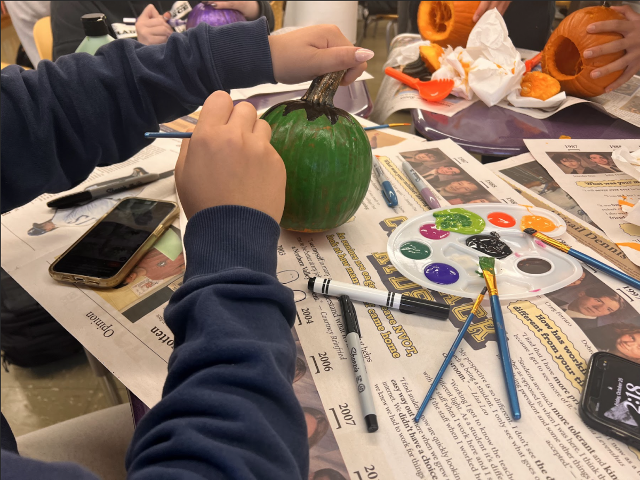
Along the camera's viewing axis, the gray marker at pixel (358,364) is 49 cm out.
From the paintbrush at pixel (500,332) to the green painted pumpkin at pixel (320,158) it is 23 cm.
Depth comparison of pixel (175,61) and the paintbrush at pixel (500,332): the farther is pixel (175,61).
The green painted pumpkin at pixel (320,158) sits 57 cm from the camera.
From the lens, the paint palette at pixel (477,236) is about 63 cm away.
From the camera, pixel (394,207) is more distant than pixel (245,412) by 31 cm.
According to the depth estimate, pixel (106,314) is 56 cm from the camera.
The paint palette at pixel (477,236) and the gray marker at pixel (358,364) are 22 cm apart.
